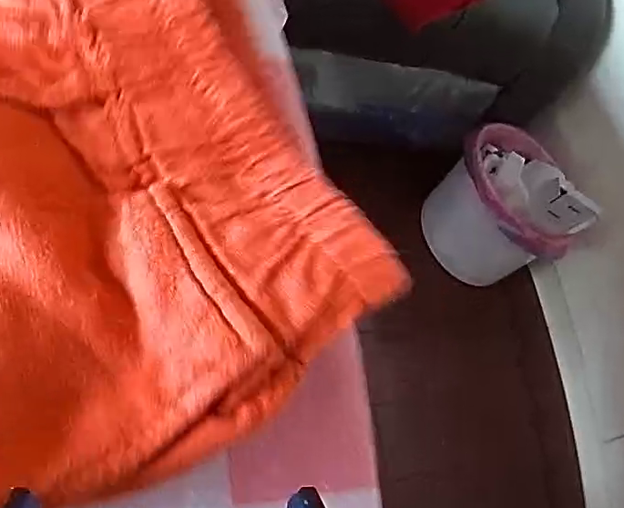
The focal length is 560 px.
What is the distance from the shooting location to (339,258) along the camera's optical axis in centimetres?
14.9

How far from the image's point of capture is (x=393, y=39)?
2.541ft

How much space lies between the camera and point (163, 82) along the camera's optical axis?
16.1 cm

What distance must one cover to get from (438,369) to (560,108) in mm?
566

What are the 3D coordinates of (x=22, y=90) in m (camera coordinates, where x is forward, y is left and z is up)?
(0.154, 0.085, 0.055)

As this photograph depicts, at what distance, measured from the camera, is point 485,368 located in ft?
3.31

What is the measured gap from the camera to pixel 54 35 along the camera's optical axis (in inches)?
6.30

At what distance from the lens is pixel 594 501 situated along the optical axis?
3.159 feet

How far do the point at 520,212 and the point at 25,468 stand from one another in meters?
0.90

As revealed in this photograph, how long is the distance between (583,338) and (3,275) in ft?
3.62

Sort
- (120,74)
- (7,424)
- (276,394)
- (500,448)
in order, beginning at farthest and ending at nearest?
1. (500,448)
2. (120,74)
3. (276,394)
4. (7,424)

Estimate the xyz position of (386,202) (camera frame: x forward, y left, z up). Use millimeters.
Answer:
(1079, -146, 100)

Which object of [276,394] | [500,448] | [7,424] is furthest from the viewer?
[500,448]

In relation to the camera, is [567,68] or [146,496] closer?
[146,496]

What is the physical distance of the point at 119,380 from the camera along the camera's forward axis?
0.13 metres

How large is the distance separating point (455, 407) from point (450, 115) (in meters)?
0.51

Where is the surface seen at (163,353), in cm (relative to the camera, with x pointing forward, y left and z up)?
(13.1, 3.6, -2.4)

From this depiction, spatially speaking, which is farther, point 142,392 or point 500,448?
point 500,448

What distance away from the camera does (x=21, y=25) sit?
0.16 m

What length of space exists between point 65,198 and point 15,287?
0.099 feet

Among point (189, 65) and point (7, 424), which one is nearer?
point (7, 424)

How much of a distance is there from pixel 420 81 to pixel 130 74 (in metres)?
0.79

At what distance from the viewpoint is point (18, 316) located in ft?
0.40
